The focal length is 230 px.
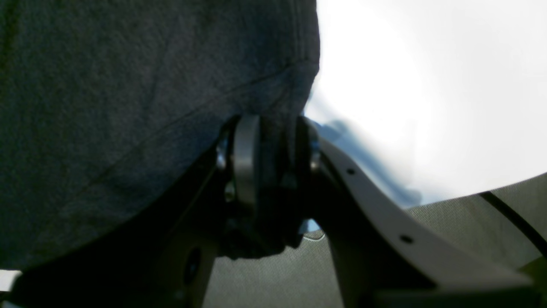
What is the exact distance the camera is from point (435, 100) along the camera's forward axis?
0.328 feet

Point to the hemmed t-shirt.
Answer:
(149,86)

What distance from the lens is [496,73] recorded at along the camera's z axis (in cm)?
9.4

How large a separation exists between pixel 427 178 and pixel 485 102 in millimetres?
39

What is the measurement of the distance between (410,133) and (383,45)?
4.0 cm

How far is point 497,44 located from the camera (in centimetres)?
9.0

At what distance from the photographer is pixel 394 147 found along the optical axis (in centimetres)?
10.9

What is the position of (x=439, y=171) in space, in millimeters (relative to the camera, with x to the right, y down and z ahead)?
(78, 8, 110)

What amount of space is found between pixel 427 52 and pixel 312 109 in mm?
51

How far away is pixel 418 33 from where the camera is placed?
3.65 inches

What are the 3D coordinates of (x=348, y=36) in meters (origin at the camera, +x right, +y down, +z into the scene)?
(0.031, -0.048, 0.096)

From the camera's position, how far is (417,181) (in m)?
0.113

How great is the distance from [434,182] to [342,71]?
2.75 inches

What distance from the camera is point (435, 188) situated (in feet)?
0.372

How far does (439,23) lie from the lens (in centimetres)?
9.1
